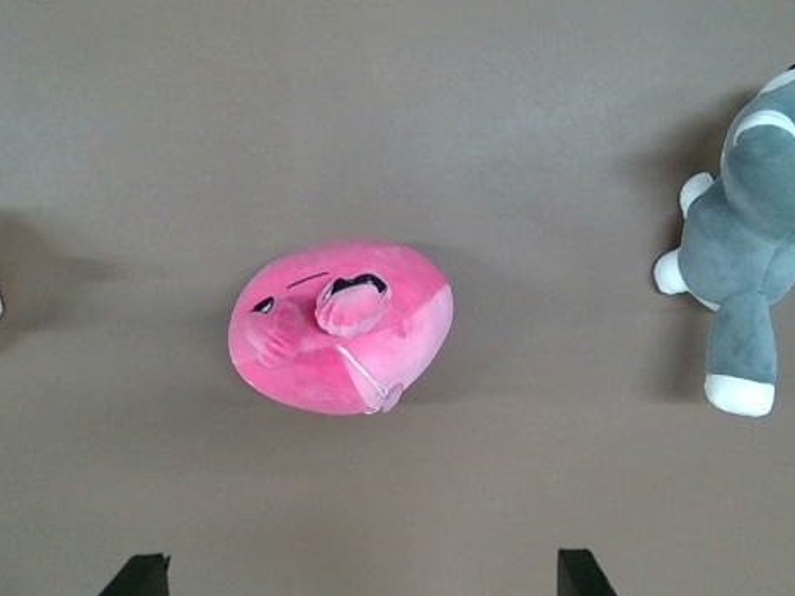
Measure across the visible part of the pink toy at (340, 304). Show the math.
Real size ≈ 14.0 cm
Edge pixels: (340, 242), (340, 414)
Apparent size = 414 − 242 = 172 px
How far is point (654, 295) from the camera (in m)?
0.623
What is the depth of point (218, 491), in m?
0.679
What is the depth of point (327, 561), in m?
0.689
